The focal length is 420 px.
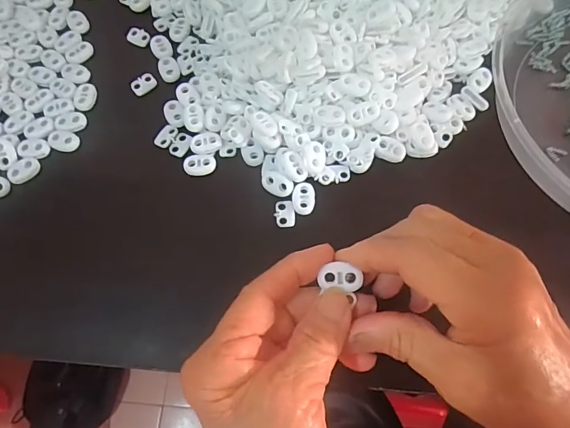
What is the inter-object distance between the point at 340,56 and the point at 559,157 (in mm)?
166

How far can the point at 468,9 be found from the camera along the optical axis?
318mm

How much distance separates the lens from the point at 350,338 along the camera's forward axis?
0.198 metres

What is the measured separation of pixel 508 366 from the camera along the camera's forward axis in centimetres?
16.0

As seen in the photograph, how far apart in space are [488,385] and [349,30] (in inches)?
9.56

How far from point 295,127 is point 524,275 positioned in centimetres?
17.4

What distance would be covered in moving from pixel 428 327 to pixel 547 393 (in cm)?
4.9

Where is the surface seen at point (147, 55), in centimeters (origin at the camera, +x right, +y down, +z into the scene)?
(-11.0, -12.6, 33.2)

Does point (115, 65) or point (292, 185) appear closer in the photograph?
point (292, 185)

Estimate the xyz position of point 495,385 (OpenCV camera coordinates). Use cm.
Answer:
(8.3, 6.7, 16.4)

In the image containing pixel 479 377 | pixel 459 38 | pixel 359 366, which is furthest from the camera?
pixel 459 38

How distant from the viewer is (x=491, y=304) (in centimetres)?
15.7

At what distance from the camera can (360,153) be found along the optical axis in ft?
0.935

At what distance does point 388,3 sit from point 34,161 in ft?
0.912

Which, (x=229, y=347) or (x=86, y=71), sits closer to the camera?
(x=229, y=347)

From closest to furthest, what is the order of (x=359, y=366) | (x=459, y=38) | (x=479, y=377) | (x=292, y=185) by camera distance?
1. (x=479, y=377)
2. (x=359, y=366)
3. (x=292, y=185)
4. (x=459, y=38)

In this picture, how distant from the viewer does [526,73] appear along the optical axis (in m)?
0.313

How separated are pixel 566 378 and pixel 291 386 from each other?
10.7 cm

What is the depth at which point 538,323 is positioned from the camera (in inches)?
6.09

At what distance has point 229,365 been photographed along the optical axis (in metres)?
0.173

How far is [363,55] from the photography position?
0.956 ft

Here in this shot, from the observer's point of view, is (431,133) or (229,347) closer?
(229,347)

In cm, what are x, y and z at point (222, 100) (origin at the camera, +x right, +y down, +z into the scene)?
(-4.6, -8.3, 30.4)
